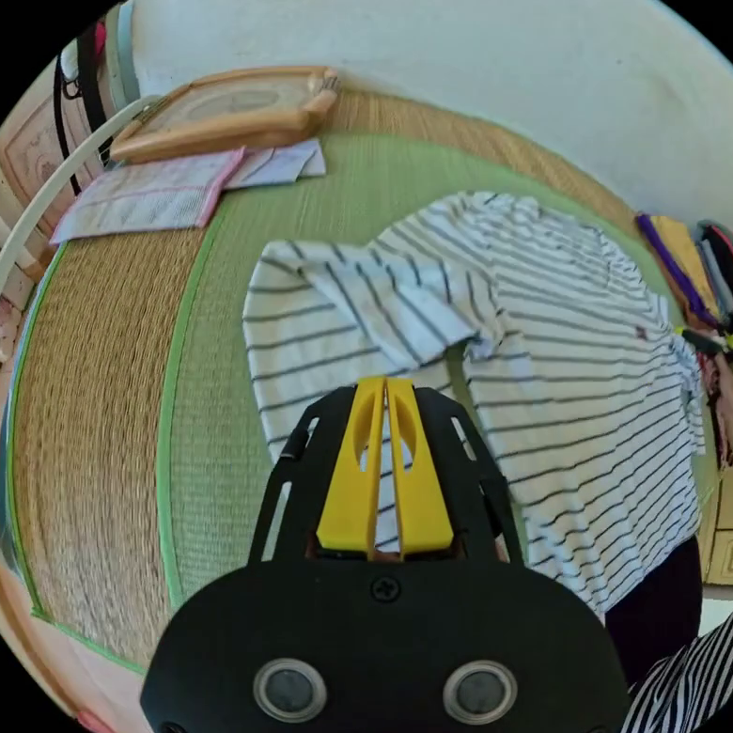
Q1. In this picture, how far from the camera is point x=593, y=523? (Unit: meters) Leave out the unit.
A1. 0.187

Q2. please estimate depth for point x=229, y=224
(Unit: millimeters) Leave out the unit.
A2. 252

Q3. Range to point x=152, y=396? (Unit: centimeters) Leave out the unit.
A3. 18.8

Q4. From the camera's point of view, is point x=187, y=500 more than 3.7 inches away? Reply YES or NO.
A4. YES.

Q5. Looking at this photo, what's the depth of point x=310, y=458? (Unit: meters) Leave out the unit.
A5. 0.080

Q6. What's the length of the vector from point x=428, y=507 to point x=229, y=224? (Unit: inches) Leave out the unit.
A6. 12.6

